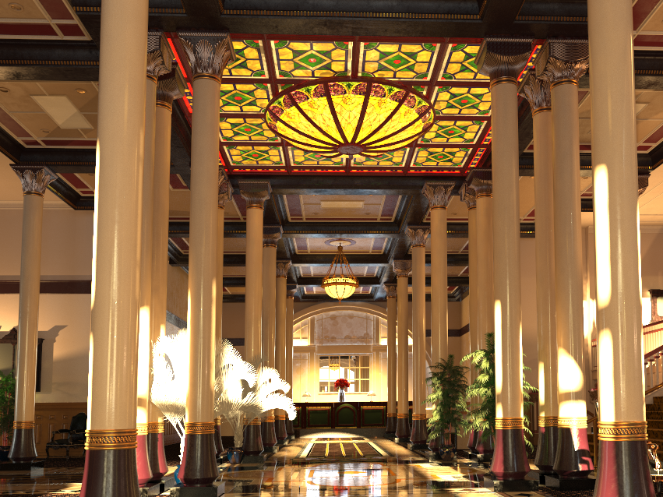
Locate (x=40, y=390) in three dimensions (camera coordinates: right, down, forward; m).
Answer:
(-7.00, 3.46, 16.58)

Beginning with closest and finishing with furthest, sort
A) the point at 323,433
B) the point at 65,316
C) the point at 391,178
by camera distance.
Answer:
the point at 391,178 < the point at 65,316 < the point at 323,433

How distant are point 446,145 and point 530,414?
915cm

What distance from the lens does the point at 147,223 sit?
892cm

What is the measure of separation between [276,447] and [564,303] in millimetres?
10162

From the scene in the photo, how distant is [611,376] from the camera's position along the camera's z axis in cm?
505

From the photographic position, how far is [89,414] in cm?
501

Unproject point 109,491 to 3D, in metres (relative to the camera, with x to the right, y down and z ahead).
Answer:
(-1.59, 1.75, 4.80)

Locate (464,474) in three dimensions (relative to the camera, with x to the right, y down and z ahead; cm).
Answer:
(214, 353, 1015)

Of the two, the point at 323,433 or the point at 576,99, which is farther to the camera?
the point at 323,433

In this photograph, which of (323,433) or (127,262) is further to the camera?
(323,433)

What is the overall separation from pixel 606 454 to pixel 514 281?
389 cm

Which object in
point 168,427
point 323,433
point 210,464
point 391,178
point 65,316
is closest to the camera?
point 210,464

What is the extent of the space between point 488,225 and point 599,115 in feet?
27.2

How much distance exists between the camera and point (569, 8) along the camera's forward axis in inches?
353

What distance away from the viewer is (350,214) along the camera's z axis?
1827 cm

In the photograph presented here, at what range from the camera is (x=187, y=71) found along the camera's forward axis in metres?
10.8

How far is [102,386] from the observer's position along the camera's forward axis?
5.00 metres

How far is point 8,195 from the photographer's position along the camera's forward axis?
17197 mm

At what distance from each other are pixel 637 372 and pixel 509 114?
4.96m

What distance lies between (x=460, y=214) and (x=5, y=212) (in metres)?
11.5

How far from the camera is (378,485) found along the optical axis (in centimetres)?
890
